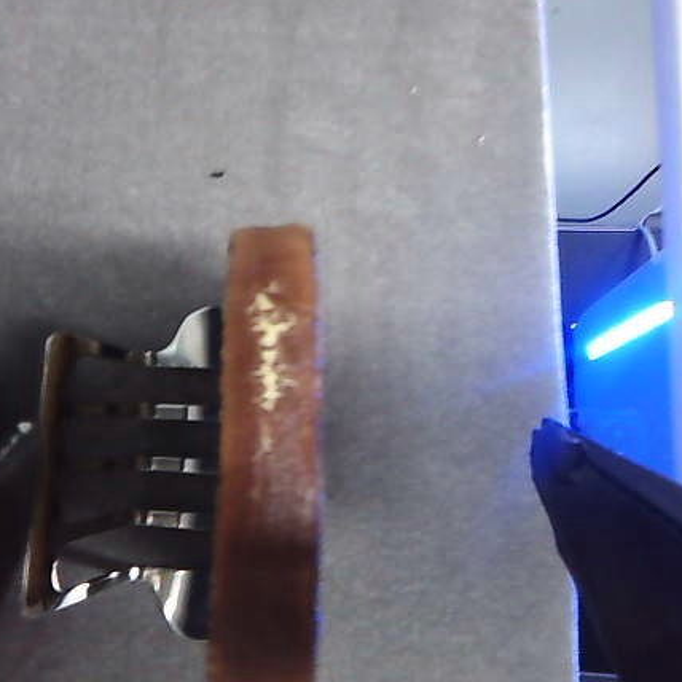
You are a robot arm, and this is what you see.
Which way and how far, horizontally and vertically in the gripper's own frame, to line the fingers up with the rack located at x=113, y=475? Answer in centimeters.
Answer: 6.5cm to the left; 8.0cm down
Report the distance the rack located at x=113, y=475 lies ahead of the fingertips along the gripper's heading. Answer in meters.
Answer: 0.109m
